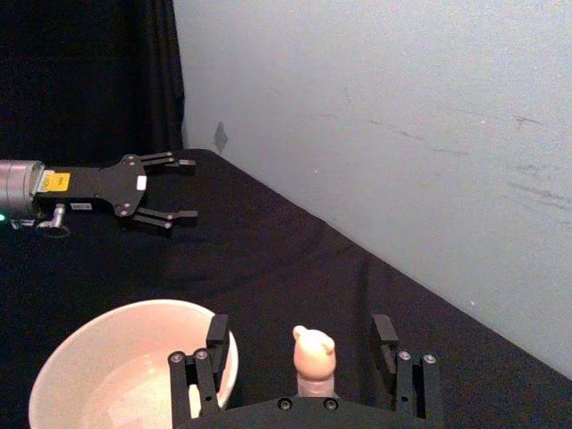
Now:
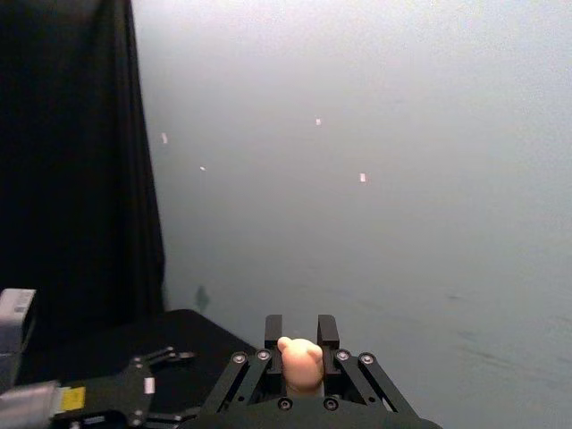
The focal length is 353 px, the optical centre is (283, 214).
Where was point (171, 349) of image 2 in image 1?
[170, 155]
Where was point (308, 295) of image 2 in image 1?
[335, 126]
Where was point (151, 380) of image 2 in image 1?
[143, 178]
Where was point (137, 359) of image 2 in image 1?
[130, 158]
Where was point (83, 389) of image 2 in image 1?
[69, 175]
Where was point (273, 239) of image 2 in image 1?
[301, 58]
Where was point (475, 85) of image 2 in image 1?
out of view
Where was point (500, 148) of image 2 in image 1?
out of view
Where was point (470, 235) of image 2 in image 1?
out of view
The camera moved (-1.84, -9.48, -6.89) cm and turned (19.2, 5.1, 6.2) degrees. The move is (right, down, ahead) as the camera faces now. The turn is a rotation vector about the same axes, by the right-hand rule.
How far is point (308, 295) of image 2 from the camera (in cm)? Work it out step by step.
Match in image 1: (335, 126)
Lens distortion: small
Corrected for the turn = (335, 126) rotated by (-19.2, -5.1, -6.2) degrees = (299, 243)
Parallax in y = 243 - 295 = -52 px
Pixels from centre = 243 - 214 = 29 px
Depth = (focal length * move down - pixels from centre * move ahead) / parallax = (353 * (-9.48) - 29 * (-6.89)) / (-52) = (-3346.44 - (-199.81)) / (-52) = -3146.63 / (-52) = 60.5 cm
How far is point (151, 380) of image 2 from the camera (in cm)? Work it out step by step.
Match in image 1: (143, 178)
Lens distortion: small
Corrected for the turn = (143, 178) rotated by (-19.2, -5.1, -6.2) degrees = (103, 317)
Parallax in y = 317 - 380 = -63 px
Pixels from centre = 317 - 214 = 103 px
Depth = (focal length * move down - pixels from centre * move ahead) / parallax = (353 * (-9.48) - 103 * (-6.89)) / (-63) = (-3346.44 - (-709.67)) / (-63) = -2636.77 / (-63) = 41.9 cm
